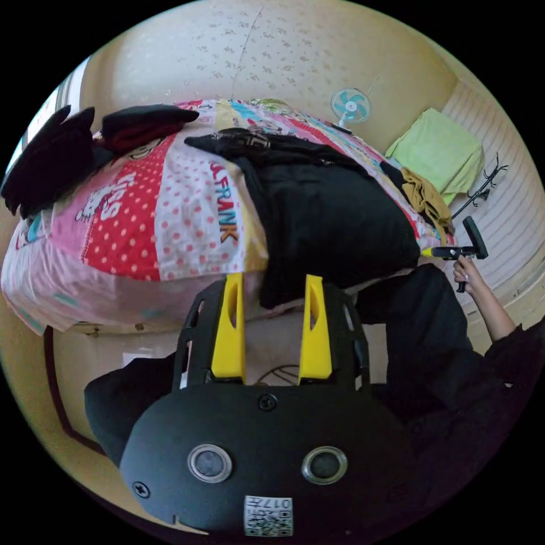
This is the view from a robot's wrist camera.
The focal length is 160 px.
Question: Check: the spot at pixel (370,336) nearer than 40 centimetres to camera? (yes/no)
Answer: No

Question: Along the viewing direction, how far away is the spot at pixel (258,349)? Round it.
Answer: It's 70 centimetres away.

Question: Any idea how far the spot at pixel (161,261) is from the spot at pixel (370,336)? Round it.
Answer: Roughly 106 centimetres.

